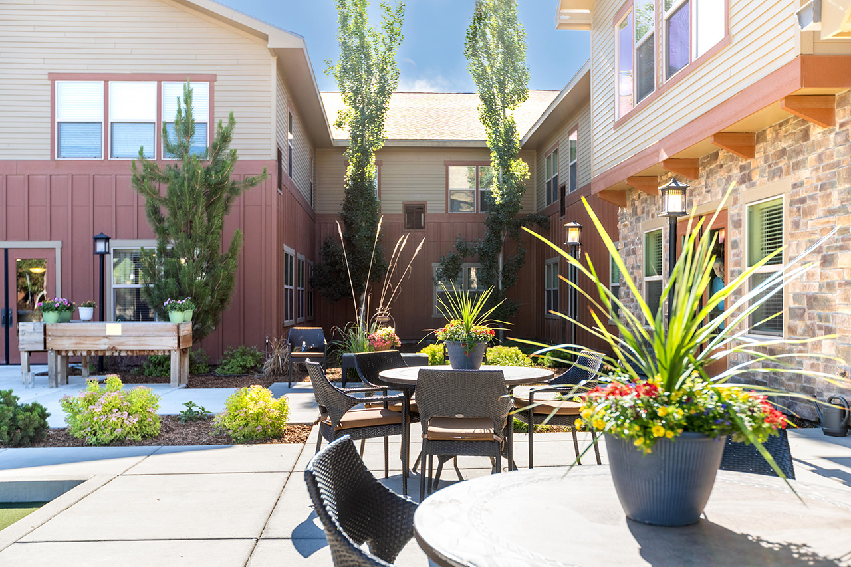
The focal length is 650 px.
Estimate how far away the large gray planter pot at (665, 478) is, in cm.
164.4
